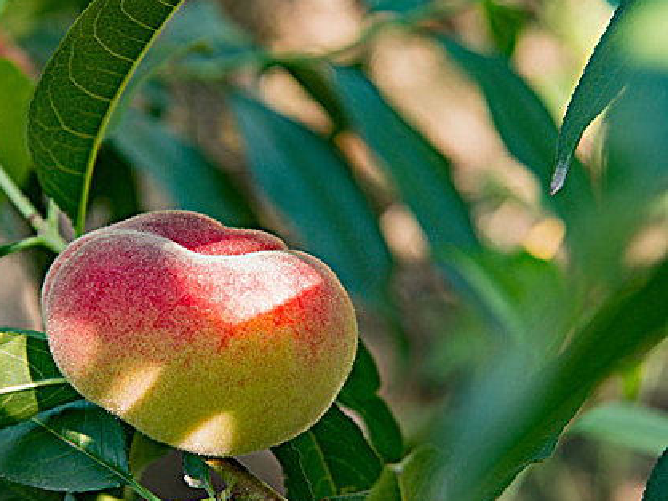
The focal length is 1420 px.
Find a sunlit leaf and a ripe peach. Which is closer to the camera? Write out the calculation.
Sunlit leaf: pixel (58, 450), depth ≈ 31.3 cm
Ripe peach: pixel (198, 330), depth ≈ 26.9 cm
Depths: 26.9 < 31.3
Closer to the camera: ripe peach
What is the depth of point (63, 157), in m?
0.342
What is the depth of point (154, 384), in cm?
27.1
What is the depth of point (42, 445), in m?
0.314
